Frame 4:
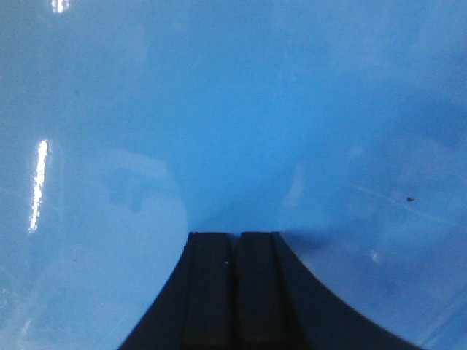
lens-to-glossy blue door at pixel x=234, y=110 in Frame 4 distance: 10.4cm.
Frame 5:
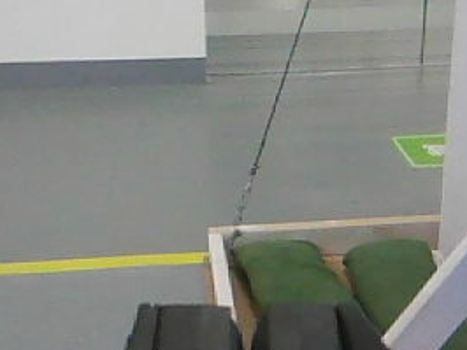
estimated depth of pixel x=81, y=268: 209.4cm.
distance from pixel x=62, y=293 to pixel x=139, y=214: 42.6cm.
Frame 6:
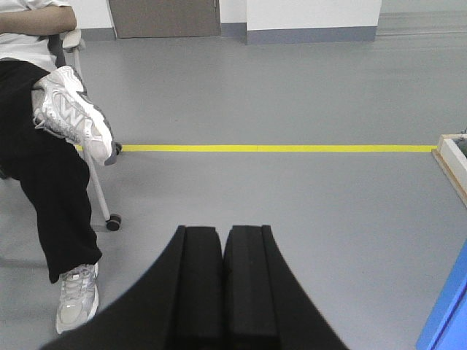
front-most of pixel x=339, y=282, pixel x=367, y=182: Pixel x=339, y=282.
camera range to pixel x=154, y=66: 269.0cm.
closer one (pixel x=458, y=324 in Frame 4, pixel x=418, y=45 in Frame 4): Pixel x=418, y=45 in Frame 4.
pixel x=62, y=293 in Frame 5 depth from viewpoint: 199.3cm.
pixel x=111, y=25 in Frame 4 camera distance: 9.7cm.
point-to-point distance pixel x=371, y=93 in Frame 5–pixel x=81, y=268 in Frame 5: 162.2cm.
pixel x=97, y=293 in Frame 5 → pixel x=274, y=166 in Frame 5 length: 87.5cm.
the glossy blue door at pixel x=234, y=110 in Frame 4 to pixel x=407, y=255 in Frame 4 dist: 7.3cm.
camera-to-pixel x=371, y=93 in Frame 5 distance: 333.7cm.
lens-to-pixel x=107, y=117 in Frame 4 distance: 10.6cm.
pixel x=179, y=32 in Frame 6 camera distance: 316.7cm.
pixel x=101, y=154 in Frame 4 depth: 11.0cm.
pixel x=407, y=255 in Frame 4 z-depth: 11.7cm.
